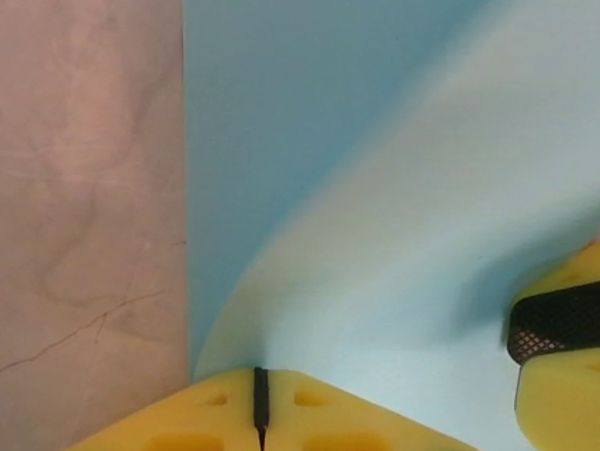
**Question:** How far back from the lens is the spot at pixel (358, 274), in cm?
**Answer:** 10.1cm

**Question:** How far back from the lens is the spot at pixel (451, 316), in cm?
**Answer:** 11.8cm

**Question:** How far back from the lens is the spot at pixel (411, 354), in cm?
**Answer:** 11.5cm

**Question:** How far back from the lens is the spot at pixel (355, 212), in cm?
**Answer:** 9.7cm

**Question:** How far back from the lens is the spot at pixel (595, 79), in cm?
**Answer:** 12.6cm

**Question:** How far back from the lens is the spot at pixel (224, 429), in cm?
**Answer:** 7.1cm

